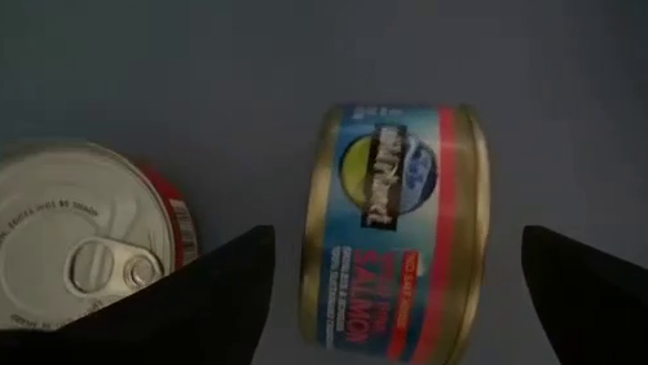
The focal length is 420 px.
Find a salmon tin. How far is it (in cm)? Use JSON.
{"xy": [393, 232], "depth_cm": 10.1}
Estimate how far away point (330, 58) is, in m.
0.192
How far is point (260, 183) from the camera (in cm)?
18.1
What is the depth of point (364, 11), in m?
0.197
